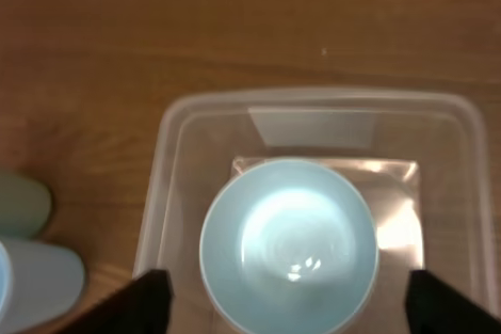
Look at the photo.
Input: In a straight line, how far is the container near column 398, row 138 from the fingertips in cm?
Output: About 21.6 cm
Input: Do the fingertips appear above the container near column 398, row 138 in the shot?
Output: No
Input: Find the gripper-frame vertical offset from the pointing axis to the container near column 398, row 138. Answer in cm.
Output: Down 2.8 cm
